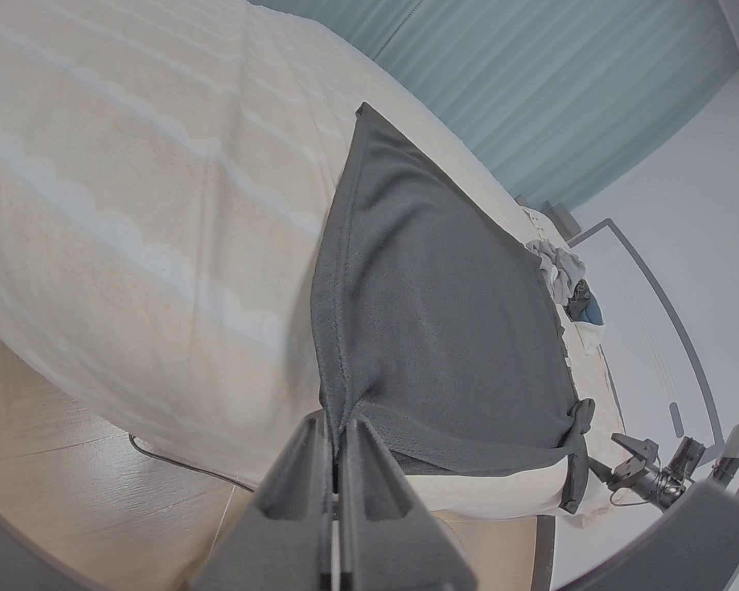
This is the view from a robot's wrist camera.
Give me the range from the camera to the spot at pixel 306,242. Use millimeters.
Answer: Approx. 152 millimeters.
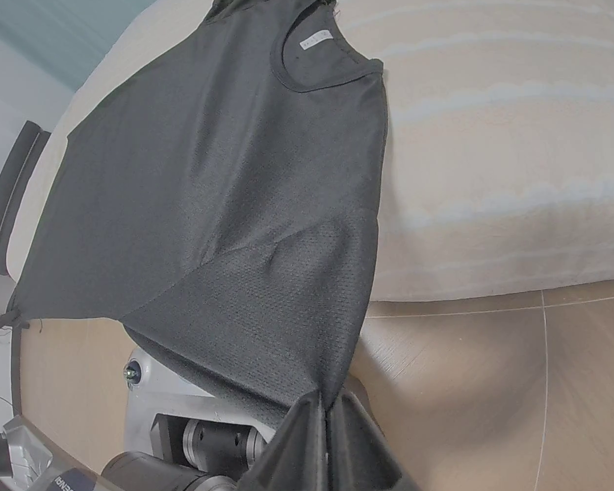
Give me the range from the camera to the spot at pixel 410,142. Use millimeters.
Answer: Approx. 149 millimeters.
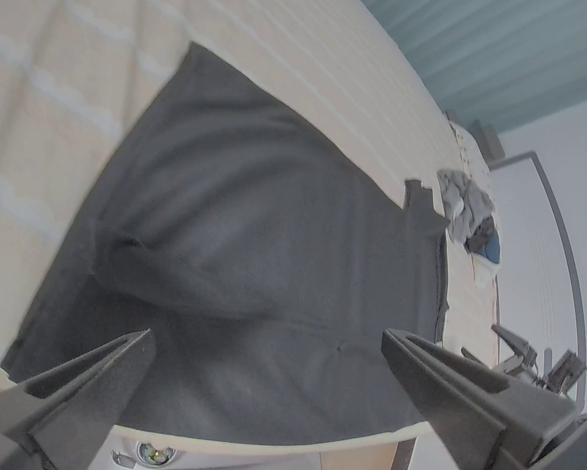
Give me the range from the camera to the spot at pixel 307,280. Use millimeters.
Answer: Approx. 227 millimeters.
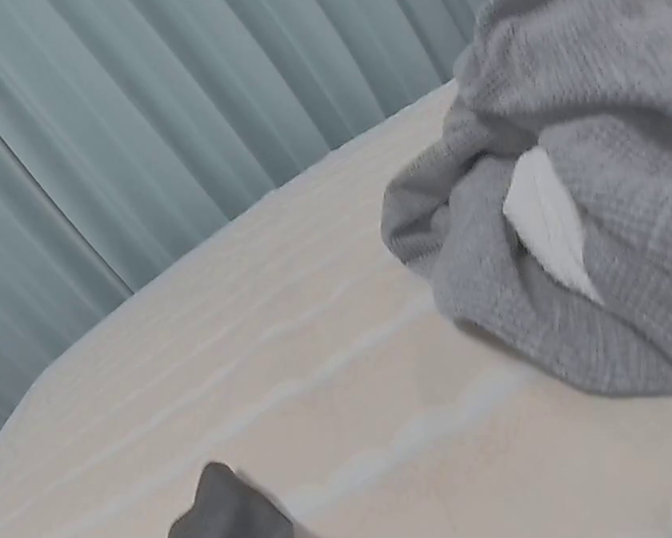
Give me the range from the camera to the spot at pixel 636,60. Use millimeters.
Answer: Approx. 111 millimeters.
